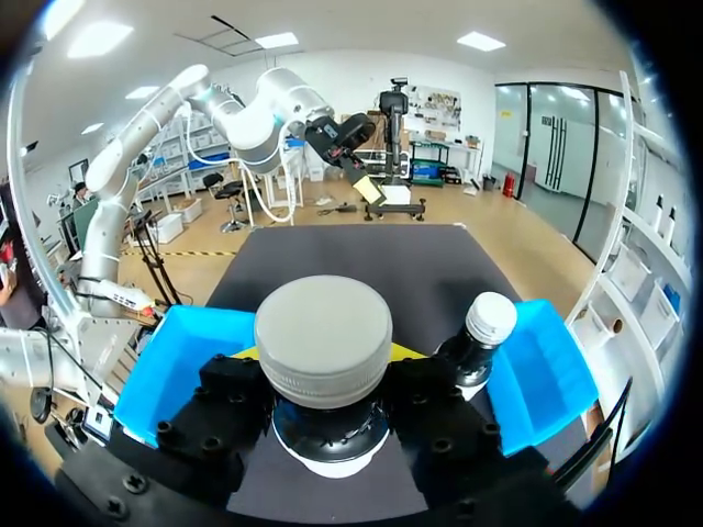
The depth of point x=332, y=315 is 0.075 m.
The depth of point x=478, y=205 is 2.846 m.
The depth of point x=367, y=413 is 0.081 m.
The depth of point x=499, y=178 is 3.635 m.
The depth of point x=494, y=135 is 3.440 m.
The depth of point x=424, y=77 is 2.996 m.
